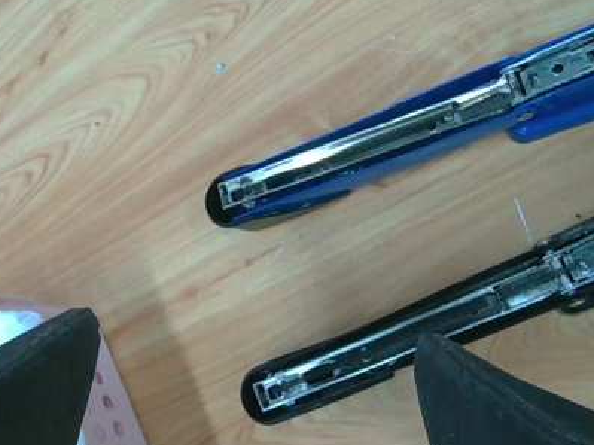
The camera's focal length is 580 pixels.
Which object, the point at x=457, y=98 or the point at x=2, y=119, has more distance to the camera?

point at x=2, y=119

How far into the scene is the point at x=380, y=408, counting from the camera? Report lengths in cm. Number only.

26.4

the point at x=347, y=164 or the point at x=432, y=356 nearer to camera

point at x=432, y=356

